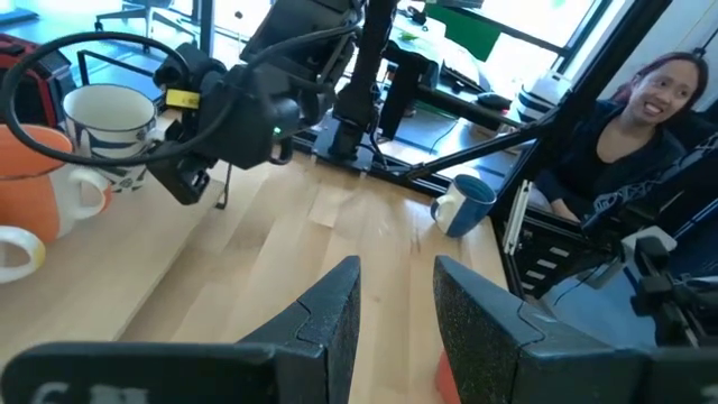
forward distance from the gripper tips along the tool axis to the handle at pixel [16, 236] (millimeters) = 177
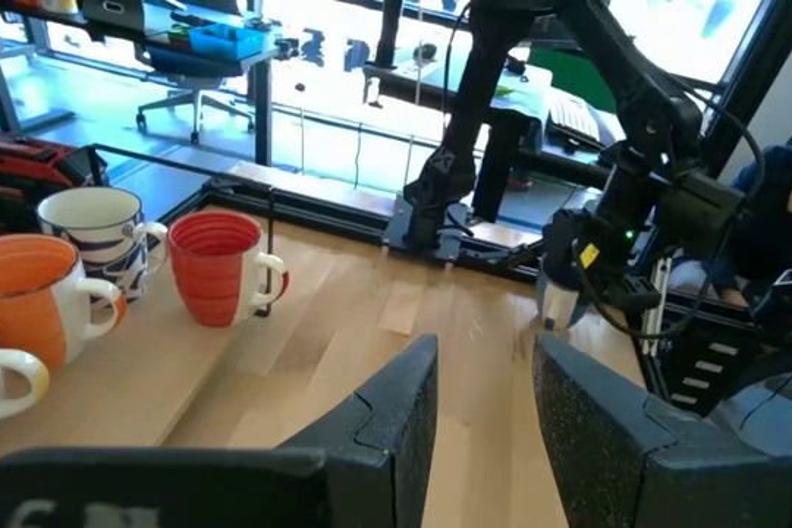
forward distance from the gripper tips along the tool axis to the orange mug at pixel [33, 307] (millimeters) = 239
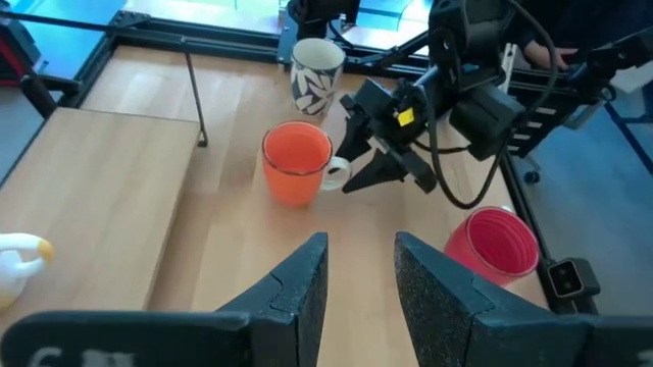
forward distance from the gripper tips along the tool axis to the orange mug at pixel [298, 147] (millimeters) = 348
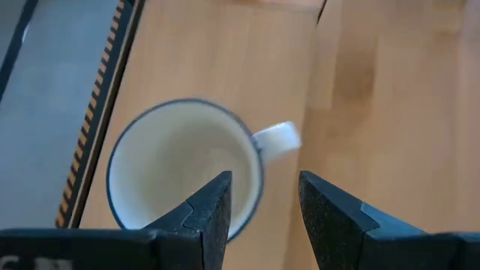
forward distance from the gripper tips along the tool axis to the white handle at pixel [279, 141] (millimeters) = 35
